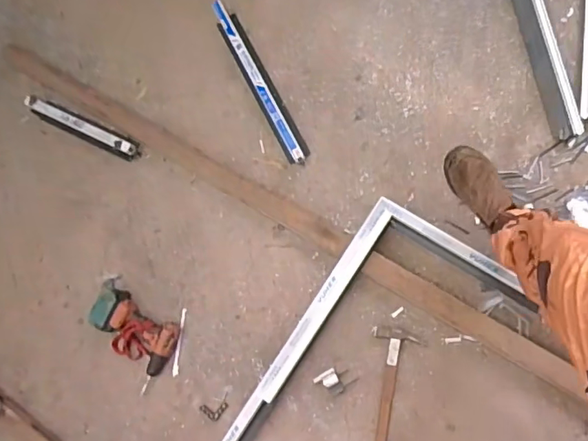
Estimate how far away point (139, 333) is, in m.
1.430
